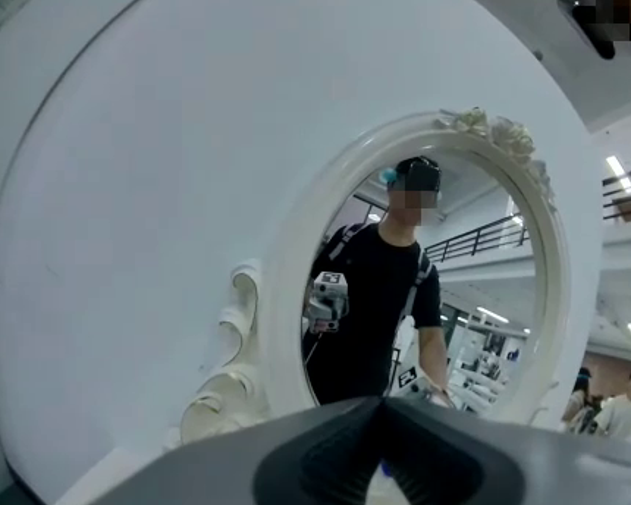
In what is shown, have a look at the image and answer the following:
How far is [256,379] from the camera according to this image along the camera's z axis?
25.7 centimetres

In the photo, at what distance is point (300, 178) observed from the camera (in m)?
0.30

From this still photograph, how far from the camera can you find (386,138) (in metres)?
0.30

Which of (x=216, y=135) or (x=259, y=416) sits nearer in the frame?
(x=259, y=416)

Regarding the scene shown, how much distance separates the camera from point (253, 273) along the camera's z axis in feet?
0.90

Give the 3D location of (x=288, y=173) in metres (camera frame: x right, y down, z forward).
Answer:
(-0.038, -0.106, 0.304)

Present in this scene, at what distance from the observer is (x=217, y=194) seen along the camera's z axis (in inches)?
11.90

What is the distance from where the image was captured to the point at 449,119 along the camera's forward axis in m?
0.30

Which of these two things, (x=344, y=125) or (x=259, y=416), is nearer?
(x=259, y=416)

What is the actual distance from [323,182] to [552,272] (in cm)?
46.2

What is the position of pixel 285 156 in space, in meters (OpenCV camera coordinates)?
(-0.044, -0.132, 0.308)

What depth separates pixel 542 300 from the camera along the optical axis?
288 mm

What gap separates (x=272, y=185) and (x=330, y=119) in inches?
5.18

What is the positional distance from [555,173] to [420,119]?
1.316 feet

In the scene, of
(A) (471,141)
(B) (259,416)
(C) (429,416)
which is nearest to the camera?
(C) (429,416)

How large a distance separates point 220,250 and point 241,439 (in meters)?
0.26

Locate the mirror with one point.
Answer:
[414, 281]

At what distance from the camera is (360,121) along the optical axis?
0.31 m
